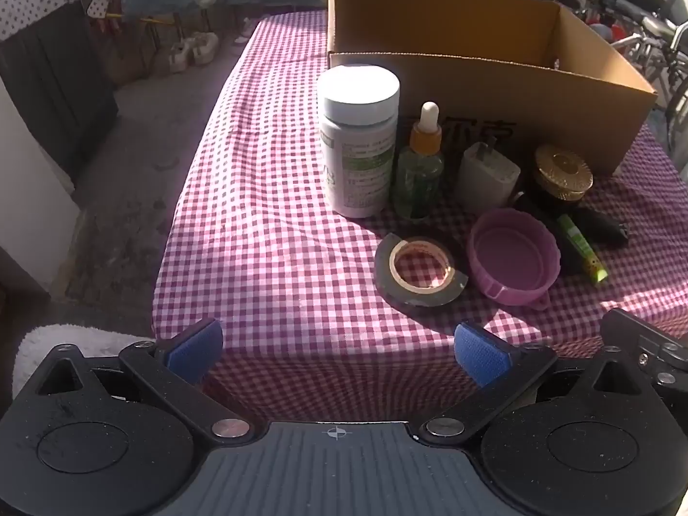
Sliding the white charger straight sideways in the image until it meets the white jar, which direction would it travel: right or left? Left.
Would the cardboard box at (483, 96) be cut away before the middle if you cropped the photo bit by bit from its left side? No.
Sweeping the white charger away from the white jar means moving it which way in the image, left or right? Right.
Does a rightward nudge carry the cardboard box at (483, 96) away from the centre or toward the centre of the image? Away from the centre.
